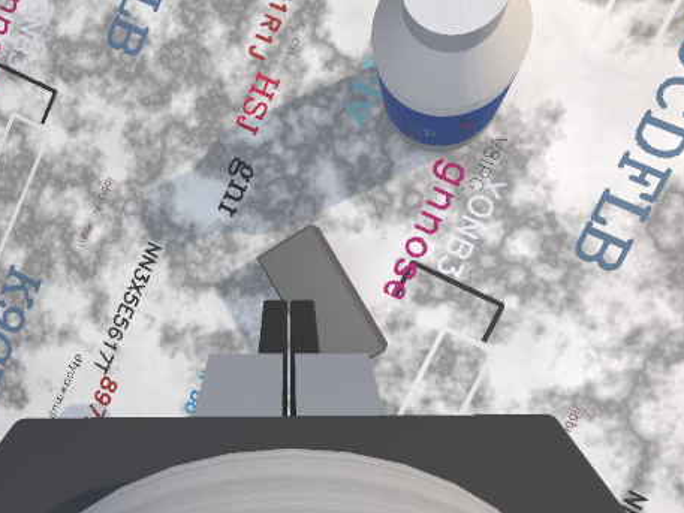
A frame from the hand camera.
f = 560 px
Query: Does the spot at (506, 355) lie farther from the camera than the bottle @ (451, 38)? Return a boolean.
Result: true
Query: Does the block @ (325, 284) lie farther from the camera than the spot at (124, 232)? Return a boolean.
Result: false
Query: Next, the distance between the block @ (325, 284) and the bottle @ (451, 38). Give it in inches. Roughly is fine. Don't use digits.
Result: five inches
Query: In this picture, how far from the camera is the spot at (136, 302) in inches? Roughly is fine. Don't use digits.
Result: eleven inches
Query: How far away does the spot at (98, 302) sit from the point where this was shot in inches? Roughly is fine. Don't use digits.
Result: eleven inches
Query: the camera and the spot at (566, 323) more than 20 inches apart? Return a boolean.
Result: false
